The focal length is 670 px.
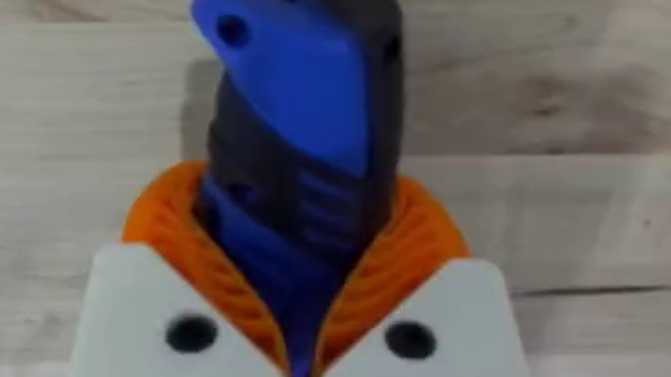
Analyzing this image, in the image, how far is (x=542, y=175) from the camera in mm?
234

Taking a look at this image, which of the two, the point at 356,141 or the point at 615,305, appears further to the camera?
the point at 615,305

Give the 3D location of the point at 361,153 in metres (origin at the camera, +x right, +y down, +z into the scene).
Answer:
(0.006, -0.008, 0.161)

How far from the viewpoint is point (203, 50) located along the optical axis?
20.0 cm

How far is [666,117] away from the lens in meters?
0.227

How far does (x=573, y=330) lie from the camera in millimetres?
274

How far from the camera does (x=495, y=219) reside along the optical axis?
0.243 m

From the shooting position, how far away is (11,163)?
0.215 m

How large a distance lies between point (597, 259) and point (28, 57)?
8.26 inches

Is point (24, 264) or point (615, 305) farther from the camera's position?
point (615, 305)

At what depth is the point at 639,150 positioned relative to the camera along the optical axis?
0.232 meters

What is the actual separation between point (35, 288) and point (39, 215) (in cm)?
3.4

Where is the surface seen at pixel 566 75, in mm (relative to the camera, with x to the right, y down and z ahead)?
(72, -36, 215)

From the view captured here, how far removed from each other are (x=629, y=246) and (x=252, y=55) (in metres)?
0.169

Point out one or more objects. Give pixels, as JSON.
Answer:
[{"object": "screwdriver", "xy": [299, 102]}]

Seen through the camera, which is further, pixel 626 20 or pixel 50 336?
pixel 50 336

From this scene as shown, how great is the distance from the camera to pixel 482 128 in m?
0.223
